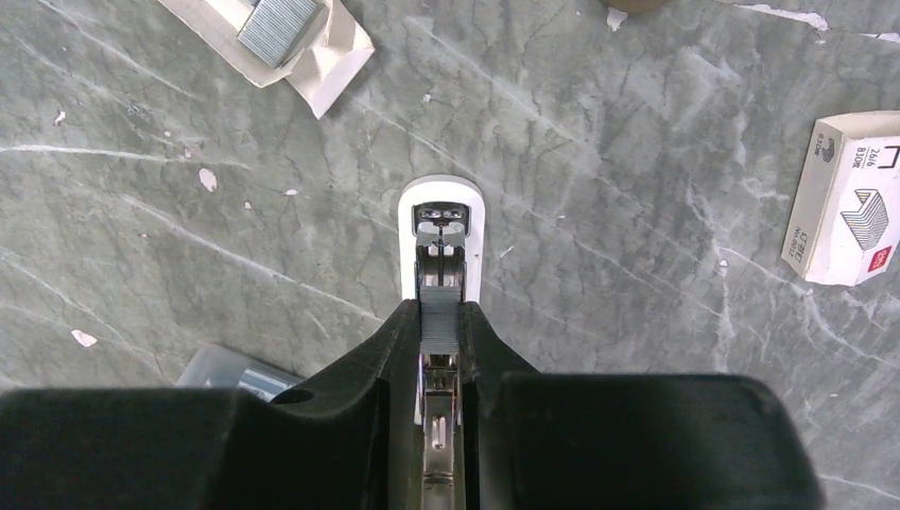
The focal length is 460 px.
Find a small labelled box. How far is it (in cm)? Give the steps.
Pixel: (842, 238)
Edge pixels: (841, 115), (841, 284)
Apparent span = 284 - 115 = 169 px
Actual span ≈ 5.7 cm
Distance from the camera = focal length · actual span / apparent span = 460 · 5.7 / 169 = 15.5 cm
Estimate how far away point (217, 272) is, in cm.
18.1
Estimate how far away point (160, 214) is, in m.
0.167
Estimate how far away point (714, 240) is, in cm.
17.4
